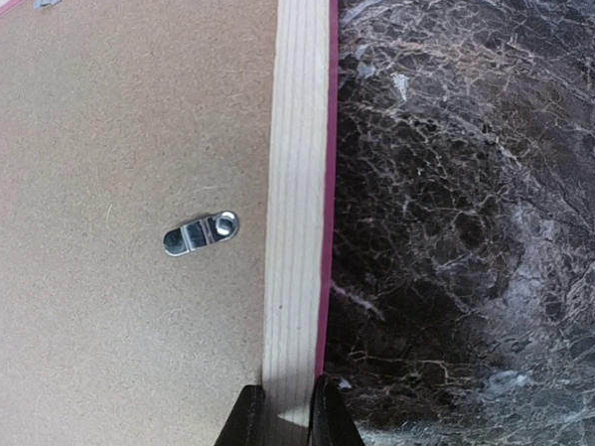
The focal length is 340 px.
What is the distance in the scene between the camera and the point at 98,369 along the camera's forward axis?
0.365 feet

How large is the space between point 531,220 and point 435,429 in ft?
0.25

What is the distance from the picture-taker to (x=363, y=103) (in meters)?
0.10

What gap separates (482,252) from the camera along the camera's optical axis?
0.298 feet

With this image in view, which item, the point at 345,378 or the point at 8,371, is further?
the point at 8,371

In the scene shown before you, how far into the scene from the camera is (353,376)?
101 mm

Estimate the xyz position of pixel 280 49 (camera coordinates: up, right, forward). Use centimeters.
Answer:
(4.9, -0.5, 8.8)

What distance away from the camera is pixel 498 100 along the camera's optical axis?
87 millimetres

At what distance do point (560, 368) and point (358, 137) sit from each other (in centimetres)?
10.4

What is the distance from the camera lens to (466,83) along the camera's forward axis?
0.09 m

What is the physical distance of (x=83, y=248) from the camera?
4.28 inches

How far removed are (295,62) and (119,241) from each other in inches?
3.17

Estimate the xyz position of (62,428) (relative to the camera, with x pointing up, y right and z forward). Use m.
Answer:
(-0.106, -0.120, 0.123)

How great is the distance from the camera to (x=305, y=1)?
0.284 ft

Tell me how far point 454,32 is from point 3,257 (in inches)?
8.35

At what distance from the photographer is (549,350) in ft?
0.28

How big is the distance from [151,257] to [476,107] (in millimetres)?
112

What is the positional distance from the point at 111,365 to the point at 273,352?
0.07 meters

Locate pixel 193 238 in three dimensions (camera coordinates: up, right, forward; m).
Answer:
(-0.005, -0.032, 0.100)

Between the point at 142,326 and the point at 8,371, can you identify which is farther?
the point at 8,371
